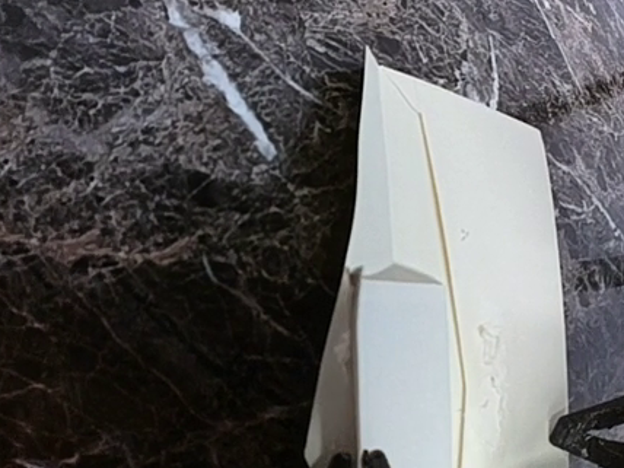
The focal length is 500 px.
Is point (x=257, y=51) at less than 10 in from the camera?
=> Yes.
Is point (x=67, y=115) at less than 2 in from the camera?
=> No.
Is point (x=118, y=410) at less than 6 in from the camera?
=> Yes.
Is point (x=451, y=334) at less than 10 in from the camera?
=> Yes.
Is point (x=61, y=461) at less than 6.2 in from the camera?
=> Yes.
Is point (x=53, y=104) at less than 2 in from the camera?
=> No.
